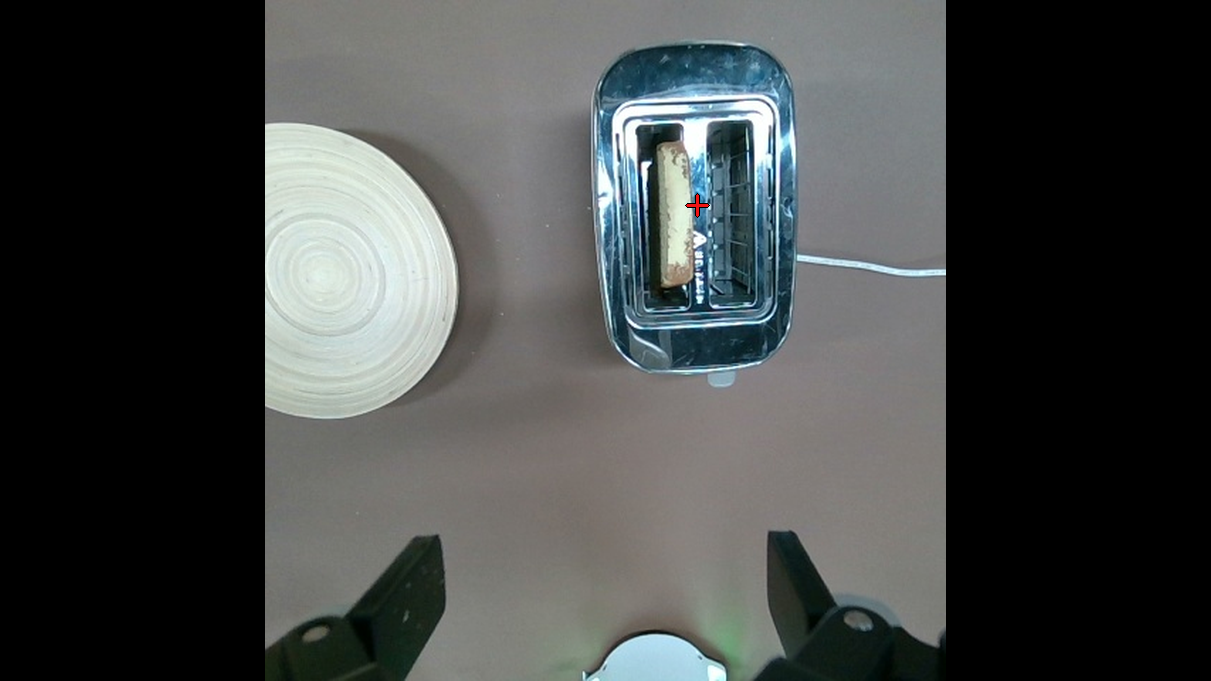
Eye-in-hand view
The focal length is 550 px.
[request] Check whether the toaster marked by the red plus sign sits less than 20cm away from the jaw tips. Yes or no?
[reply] no
